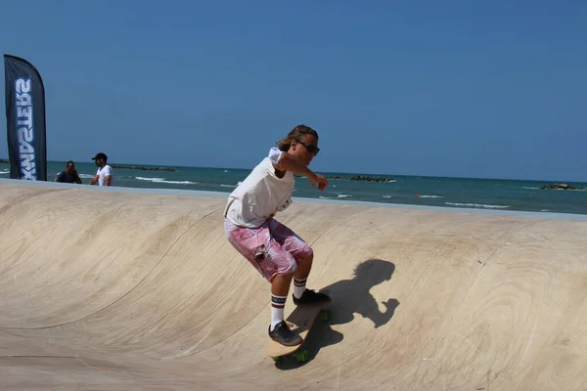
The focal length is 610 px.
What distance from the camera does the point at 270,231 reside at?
4066 millimetres

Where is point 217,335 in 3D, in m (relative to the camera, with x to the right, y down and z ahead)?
(-0.55, 1.02, 4.47)

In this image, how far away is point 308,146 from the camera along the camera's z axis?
390 centimetres

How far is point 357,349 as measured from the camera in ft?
13.0

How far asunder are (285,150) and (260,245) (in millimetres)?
641

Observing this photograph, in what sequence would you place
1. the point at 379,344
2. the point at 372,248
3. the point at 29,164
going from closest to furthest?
the point at 379,344 → the point at 372,248 → the point at 29,164

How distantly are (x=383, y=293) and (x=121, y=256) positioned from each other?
9.13ft

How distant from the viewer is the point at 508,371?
3.49 m

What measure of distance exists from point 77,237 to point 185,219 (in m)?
1.24

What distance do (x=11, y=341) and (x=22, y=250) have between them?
2715 millimetres

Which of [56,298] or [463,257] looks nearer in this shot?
[463,257]

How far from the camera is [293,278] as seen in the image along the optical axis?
421 centimetres

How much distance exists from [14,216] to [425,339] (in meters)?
5.27

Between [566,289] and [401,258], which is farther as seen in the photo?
[401,258]

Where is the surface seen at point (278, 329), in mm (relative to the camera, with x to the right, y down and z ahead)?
(-95, 839, 3826)

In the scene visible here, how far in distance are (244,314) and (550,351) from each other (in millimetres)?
2142

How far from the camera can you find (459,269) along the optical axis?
4207mm

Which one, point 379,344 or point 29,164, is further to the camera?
point 29,164

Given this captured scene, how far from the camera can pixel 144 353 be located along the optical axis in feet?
14.0

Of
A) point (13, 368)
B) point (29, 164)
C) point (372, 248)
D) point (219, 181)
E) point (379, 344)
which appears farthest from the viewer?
point (219, 181)

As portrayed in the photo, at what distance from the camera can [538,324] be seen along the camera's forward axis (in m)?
3.67

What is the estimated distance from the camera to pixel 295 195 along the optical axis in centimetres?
3588

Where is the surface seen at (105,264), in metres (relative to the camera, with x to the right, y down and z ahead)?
(-1.80, 0.66, 5.86)
